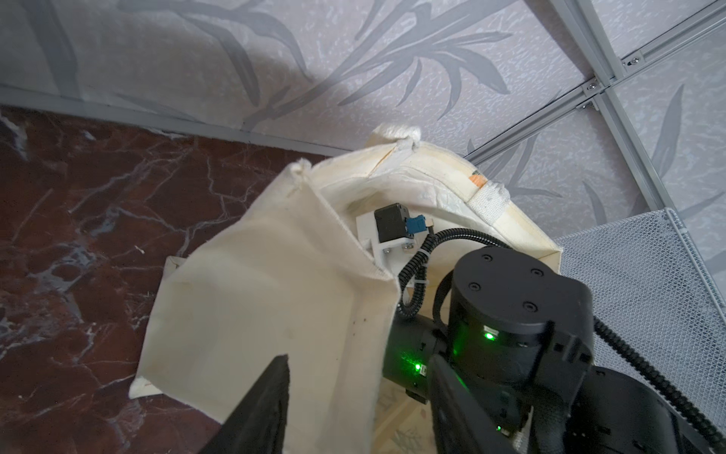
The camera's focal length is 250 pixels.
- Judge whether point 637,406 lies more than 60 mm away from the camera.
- yes
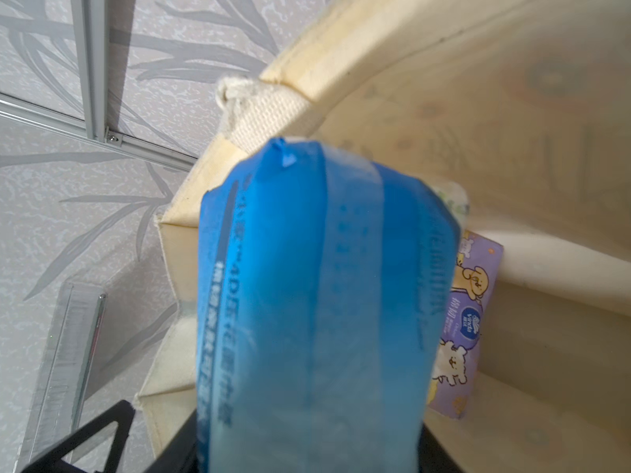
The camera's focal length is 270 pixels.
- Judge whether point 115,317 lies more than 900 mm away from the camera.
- no
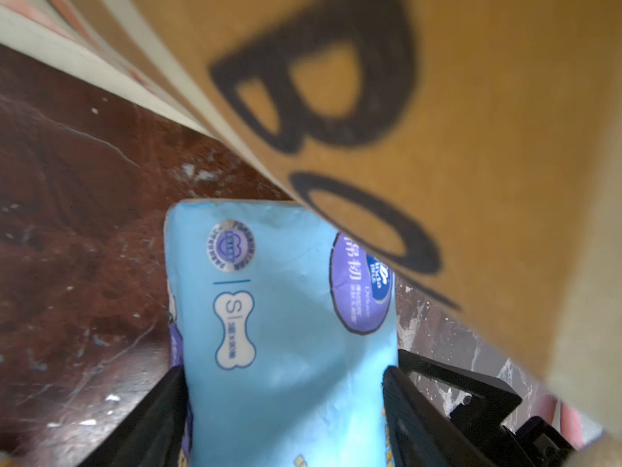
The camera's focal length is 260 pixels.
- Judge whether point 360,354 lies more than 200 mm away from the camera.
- no
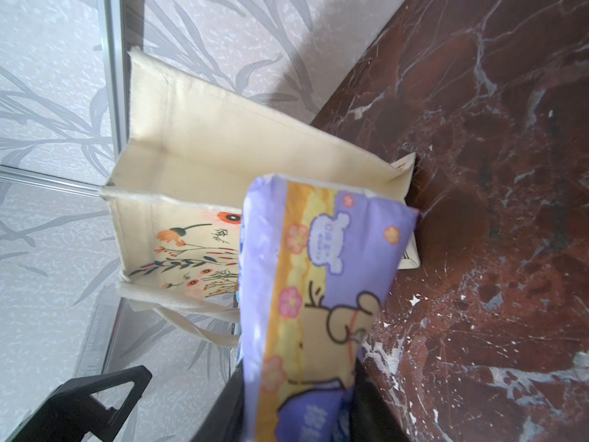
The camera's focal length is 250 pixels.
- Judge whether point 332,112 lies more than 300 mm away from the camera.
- yes
